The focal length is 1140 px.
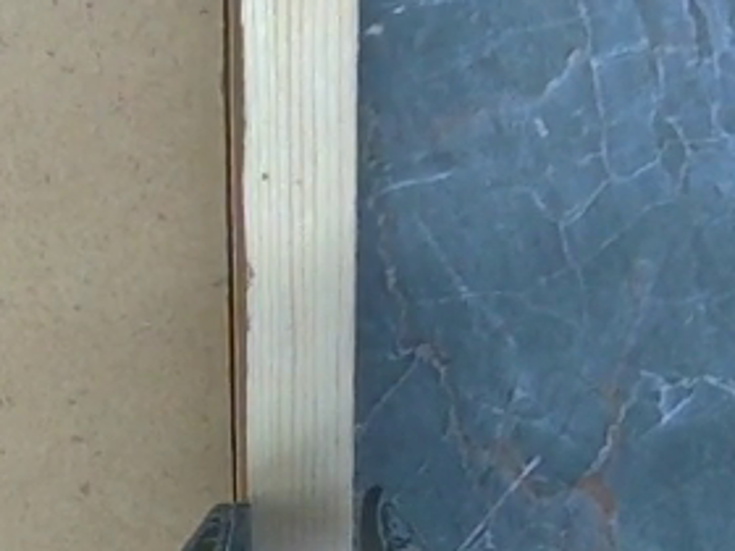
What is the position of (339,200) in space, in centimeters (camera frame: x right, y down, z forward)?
(-0.4, -0.9, 14.8)

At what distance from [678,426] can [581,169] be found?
46 millimetres

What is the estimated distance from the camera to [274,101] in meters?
0.145

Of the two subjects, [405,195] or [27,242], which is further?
[405,195]

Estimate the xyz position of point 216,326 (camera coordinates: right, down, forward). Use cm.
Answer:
(-2.1, 0.7, 15.5)

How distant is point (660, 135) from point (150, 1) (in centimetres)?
7.9

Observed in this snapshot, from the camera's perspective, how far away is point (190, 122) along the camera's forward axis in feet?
0.494

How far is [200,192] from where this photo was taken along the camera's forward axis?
15.2 cm

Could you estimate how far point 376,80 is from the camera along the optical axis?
16.4cm

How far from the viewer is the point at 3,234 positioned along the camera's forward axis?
0.146 metres

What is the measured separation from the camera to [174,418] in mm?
155

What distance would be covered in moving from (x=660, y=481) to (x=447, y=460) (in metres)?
0.038

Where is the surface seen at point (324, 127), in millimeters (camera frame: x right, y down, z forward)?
(-6, -19, 147)

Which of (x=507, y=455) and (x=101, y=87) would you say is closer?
(x=101, y=87)

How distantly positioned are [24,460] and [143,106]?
0.050 metres

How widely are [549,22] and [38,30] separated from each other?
7.3 centimetres

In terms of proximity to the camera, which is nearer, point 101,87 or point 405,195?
point 101,87

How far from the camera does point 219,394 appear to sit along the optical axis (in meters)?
0.157

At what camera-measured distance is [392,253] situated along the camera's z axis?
16.9 centimetres

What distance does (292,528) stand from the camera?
0.488 feet

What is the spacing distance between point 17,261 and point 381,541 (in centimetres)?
6.2
